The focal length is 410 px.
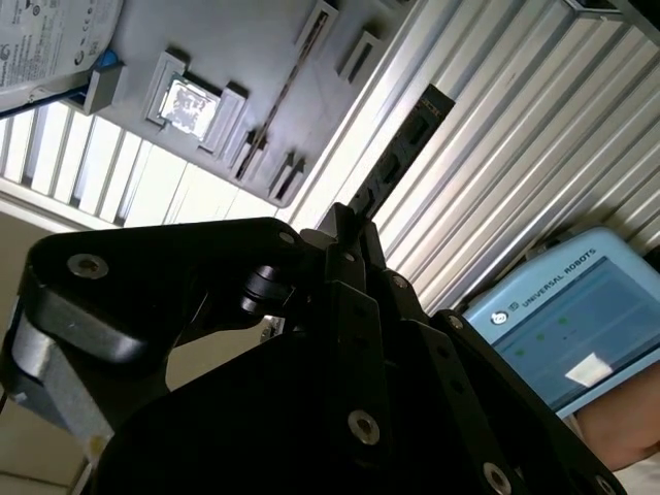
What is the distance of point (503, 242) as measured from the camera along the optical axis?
394mm

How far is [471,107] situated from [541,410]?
0.29 meters

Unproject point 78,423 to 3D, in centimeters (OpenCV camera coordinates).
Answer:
(-4.1, 2.9, 6.7)

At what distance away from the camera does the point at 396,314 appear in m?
0.10

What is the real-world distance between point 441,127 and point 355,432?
313 millimetres

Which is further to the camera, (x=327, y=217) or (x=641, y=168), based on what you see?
(x=641, y=168)

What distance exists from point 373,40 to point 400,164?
0.576 ft

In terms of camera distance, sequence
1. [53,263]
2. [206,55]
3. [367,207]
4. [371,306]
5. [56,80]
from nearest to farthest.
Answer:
[53,263] < [371,306] < [367,207] < [56,80] < [206,55]

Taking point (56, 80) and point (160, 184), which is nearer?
point (56, 80)

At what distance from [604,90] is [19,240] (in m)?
0.53

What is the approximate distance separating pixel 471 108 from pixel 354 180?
0.365 ft

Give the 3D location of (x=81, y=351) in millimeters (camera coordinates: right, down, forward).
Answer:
(-41, 18, 68)

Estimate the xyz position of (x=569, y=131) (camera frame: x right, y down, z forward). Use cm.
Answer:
(20.1, -9.6, 33.8)

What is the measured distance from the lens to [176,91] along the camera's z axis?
296mm

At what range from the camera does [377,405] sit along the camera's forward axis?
0.07 m

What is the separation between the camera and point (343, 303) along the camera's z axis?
0.294 ft

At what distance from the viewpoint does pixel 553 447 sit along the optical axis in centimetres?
8.0

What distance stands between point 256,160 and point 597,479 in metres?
0.28

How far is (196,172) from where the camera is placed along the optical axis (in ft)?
1.14

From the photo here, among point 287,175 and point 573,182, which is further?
point 573,182

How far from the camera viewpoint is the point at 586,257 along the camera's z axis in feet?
1.18

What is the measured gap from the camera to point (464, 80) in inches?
12.38

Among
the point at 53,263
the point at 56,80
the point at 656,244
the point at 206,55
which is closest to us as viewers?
the point at 53,263
